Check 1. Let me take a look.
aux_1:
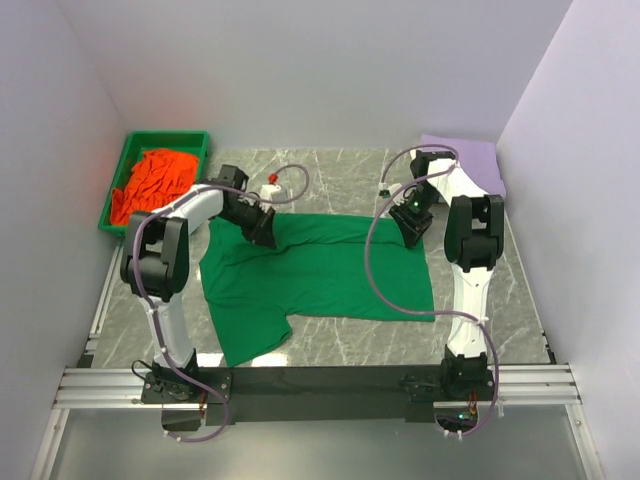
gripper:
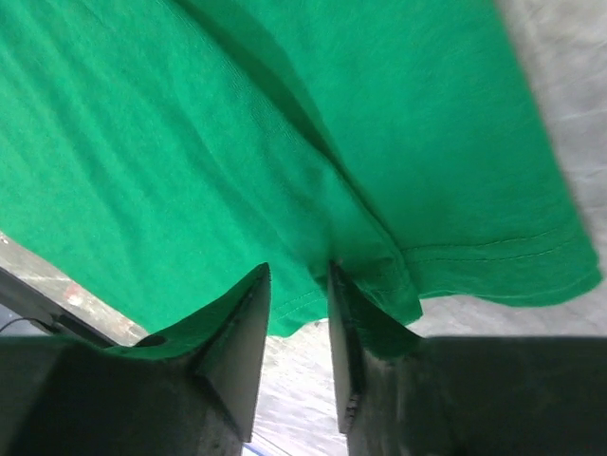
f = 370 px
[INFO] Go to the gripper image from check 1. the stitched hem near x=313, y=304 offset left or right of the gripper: Right: 0.7 cm.
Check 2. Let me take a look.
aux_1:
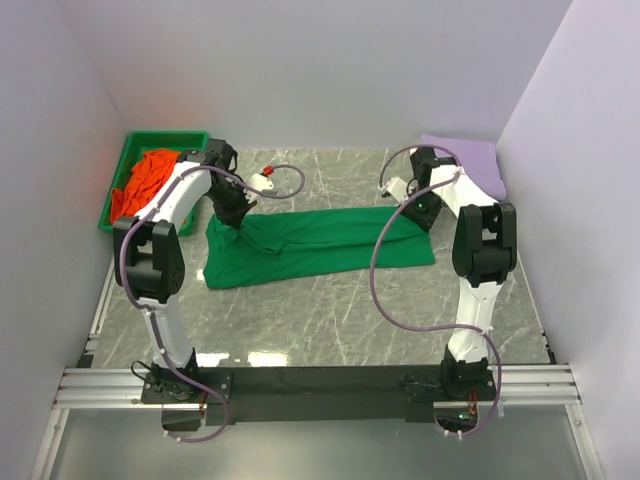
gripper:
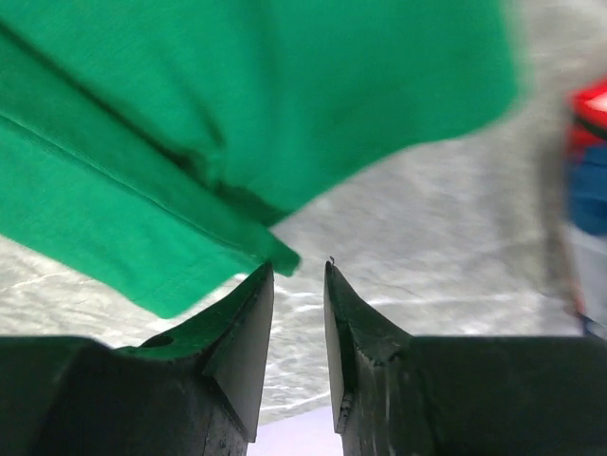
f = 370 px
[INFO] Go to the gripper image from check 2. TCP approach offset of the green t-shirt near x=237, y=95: 3.2 cm.
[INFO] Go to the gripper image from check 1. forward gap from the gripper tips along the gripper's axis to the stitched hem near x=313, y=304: 0.8 cm.
